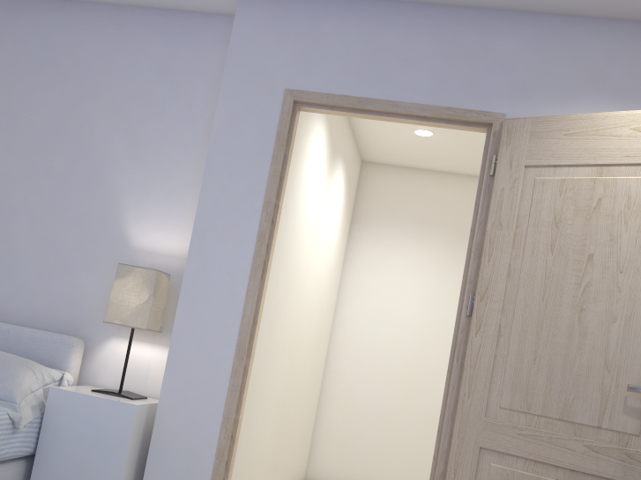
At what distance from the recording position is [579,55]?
10.8ft

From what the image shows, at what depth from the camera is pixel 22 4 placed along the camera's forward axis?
4.04 meters

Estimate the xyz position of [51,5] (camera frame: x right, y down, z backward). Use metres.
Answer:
(-1.39, -1.21, -4.01)

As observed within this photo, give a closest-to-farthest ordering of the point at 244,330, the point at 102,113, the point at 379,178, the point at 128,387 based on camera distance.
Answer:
the point at 244,330 < the point at 128,387 < the point at 102,113 < the point at 379,178

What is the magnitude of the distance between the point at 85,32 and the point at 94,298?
53.9 inches

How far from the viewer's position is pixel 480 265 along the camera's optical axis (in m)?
3.17

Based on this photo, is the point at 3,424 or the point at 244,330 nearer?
the point at 3,424

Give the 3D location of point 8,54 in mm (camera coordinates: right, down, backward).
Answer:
(-1619, -965, -4004)

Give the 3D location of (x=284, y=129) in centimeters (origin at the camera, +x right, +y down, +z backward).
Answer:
(-16, -48, -341)

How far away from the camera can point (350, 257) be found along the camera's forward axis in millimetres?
6103

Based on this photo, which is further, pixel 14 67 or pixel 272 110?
pixel 14 67

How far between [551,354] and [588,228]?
18.9 inches

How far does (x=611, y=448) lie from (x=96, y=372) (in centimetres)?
227

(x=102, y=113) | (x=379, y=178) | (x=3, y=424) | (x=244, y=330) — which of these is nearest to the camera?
(x=3, y=424)

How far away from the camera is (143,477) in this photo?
338 cm

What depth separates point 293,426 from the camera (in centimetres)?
492

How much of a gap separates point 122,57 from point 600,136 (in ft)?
7.53

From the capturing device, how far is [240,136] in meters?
3.43

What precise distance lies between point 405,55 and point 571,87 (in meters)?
0.69

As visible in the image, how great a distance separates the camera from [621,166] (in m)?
2.90

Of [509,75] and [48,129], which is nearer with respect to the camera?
[509,75]

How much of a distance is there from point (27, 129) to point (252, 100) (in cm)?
128

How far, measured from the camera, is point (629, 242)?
2819mm
